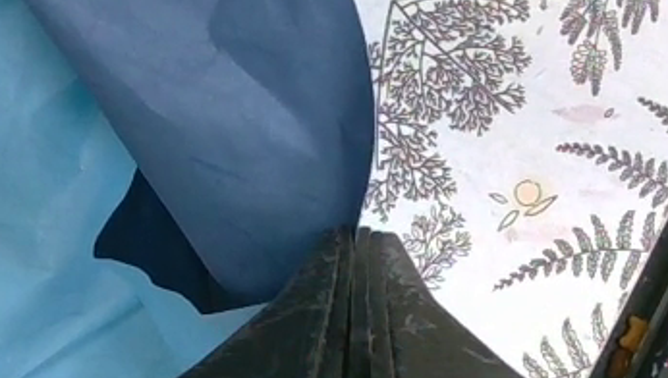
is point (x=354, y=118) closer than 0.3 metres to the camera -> Yes.
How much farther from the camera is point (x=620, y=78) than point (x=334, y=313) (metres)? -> 0.13 metres.
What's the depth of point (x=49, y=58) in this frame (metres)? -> 0.23 metres.
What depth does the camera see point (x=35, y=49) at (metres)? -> 0.23 metres.
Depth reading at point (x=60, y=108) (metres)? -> 0.22 metres.
